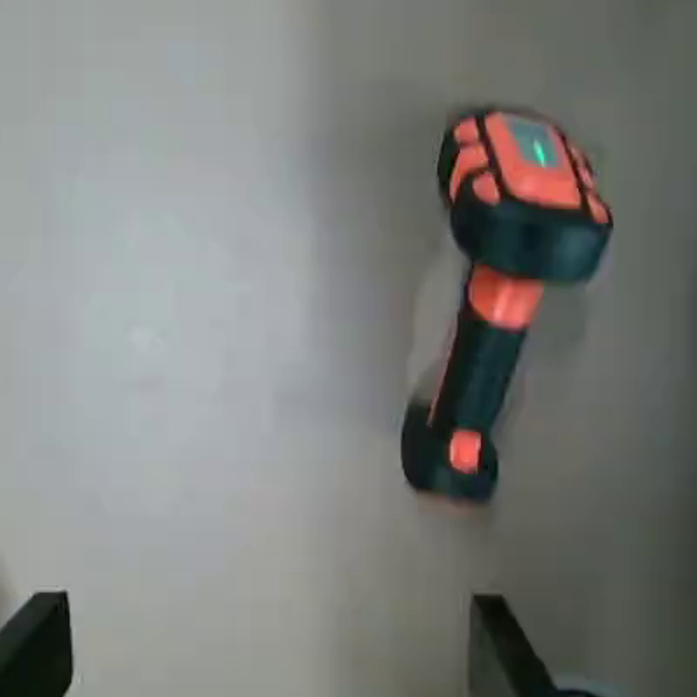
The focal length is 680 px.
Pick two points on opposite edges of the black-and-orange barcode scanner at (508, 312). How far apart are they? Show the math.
True size ≈ 19.7 cm
Edges: (484, 498), (535, 115)
Size in the image = √((535 − 484)² + (498 − 115)²) = 386 px
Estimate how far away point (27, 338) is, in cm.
40.0
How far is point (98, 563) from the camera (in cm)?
46.1
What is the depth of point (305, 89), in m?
0.348
